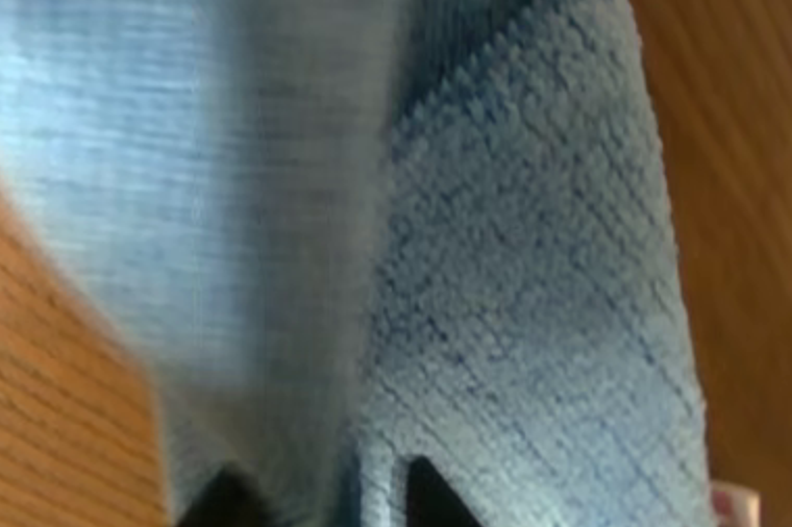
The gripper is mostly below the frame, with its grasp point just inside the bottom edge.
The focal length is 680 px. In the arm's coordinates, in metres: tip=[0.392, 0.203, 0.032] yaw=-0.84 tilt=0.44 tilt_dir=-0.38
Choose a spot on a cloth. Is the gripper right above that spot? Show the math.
Cloth: at (388, 294)
Going straight down, the gripper lands at: (261, 429)
Error right in the picture: about 0.029 m
Error up in the picture: about 0.020 m
Picture right, in the arm's axes = (cos(yaw), sin(yaw)) = (cos(-0.84), sin(-0.84)) = (0.667, -0.745)
Picture up, in the arm's axes = (-sin(yaw), cos(yaw)) = (0.745, 0.667)
Move = error right * picture right + error up * picture up = 0.029 * (0.667, -0.745) + 0.020 * (0.745, 0.667) = (0.034, -0.008) m
Target = tip + move = (0.392, 0.203) + (0.034, -0.008) = (0.426, 0.195) m
Distance to move = sqrt(0.034^2 + (-0.008)^2) = 0.035 m
Lined up (within 0.02 m)? 0.035 >= 0.02, so no
